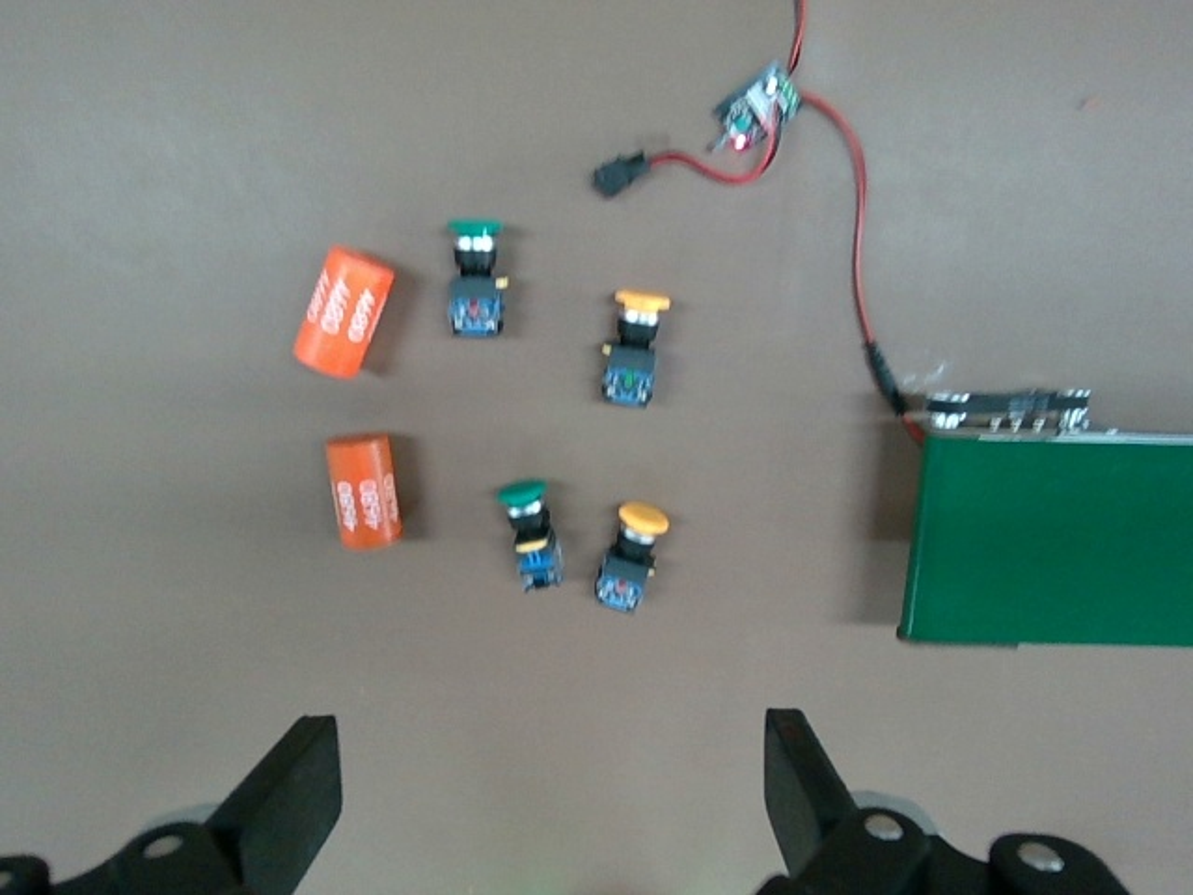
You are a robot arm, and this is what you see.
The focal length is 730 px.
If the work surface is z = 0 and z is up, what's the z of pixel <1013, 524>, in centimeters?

about 7.1 cm

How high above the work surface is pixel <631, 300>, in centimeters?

about 3.0 cm

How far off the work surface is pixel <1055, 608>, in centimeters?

about 7.4 cm

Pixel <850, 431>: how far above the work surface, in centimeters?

about 0.0 cm

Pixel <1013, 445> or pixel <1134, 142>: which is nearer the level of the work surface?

pixel <1134, 142>

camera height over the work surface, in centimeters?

about 53.8 cm

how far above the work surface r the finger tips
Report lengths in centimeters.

about 39.4 cm

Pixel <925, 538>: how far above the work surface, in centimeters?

about 6.7 cm

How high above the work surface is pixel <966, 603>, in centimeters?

about 7.1 cm

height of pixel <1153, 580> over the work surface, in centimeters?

about 7.4 cm

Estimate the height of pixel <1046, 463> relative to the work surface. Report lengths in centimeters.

about 7.1 cm

